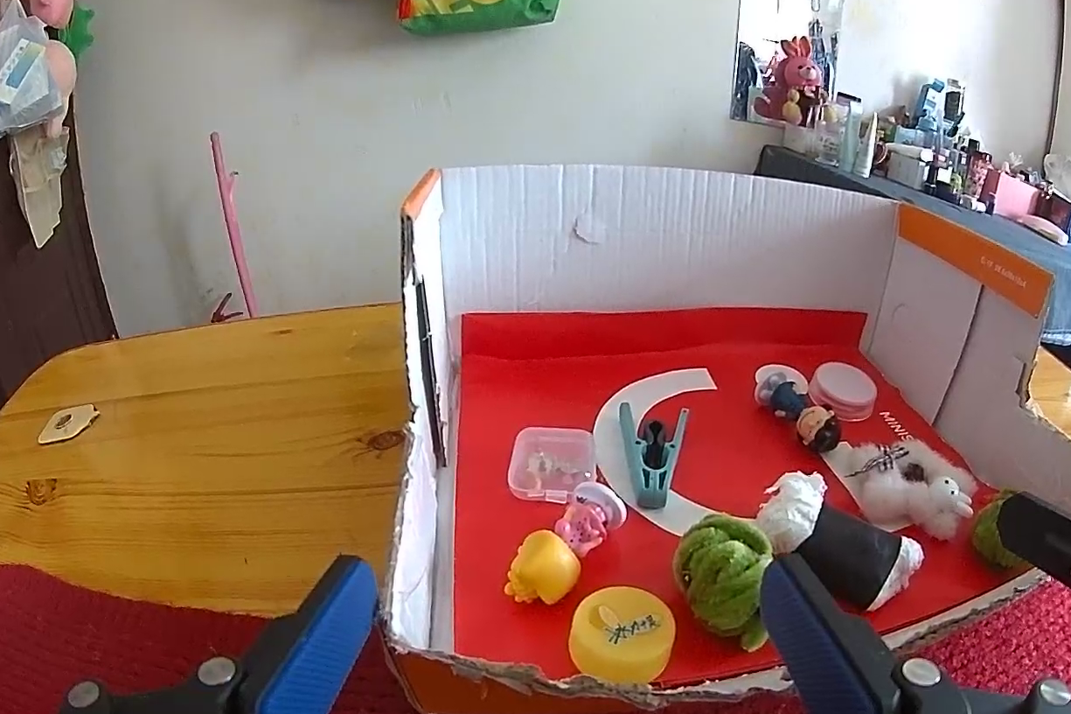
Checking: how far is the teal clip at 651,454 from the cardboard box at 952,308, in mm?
193 millimeters
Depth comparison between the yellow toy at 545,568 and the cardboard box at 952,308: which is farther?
the cardboard box
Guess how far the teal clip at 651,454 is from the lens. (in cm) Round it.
22 centimeters
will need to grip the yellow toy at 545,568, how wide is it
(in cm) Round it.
2 centimeters
